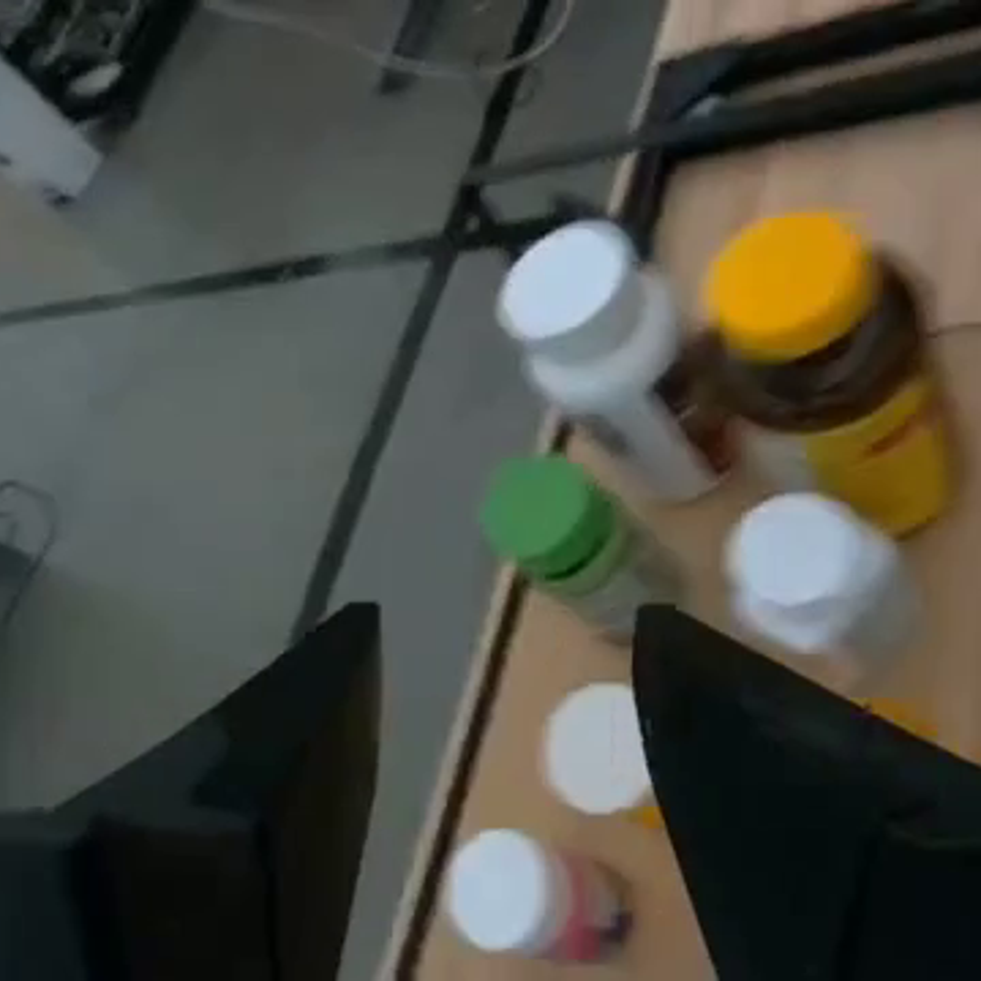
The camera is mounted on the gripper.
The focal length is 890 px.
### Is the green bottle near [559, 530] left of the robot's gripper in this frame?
no

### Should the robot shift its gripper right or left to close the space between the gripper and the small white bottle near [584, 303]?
right

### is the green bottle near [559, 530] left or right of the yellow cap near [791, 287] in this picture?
left

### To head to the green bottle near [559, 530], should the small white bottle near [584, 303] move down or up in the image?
down

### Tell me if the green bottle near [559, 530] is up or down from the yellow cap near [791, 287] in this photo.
down

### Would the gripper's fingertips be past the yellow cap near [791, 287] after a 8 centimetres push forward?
no

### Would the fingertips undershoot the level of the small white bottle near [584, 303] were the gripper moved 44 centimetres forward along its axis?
no

